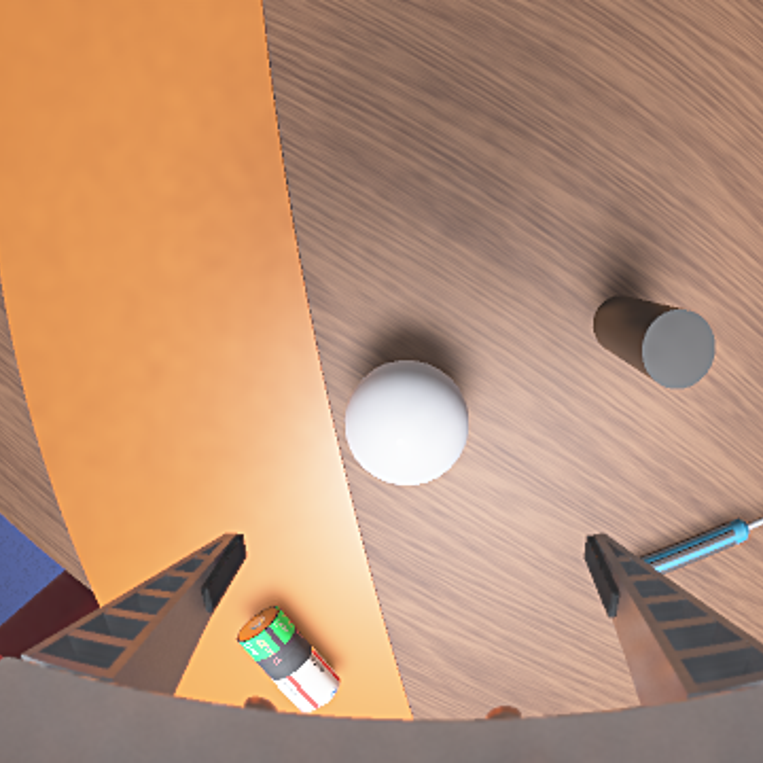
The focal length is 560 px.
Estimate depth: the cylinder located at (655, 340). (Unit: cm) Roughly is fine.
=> 19 centimetres
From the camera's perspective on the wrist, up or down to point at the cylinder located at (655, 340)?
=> up
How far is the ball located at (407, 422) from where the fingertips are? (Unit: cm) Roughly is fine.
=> 9 centimetres
